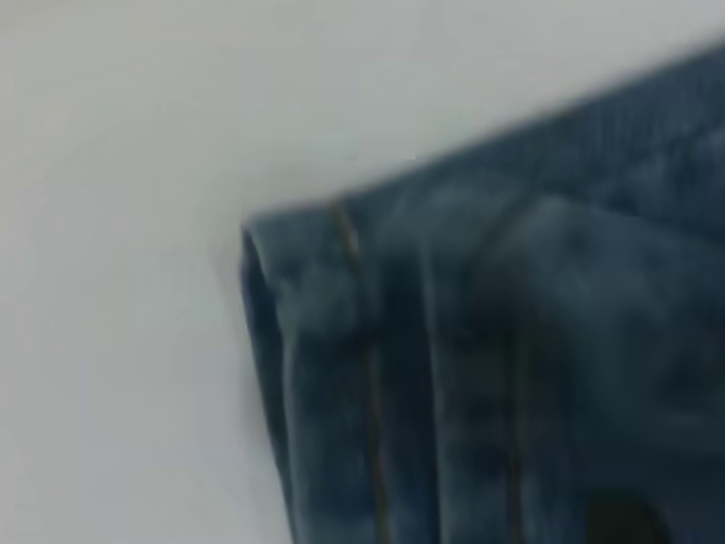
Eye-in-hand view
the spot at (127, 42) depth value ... 210 millimetres
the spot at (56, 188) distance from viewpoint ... 202 millimetres
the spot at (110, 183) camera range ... 201 millimetres
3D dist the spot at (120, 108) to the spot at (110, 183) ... 15 millimetres
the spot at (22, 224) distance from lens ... 202 millimetres
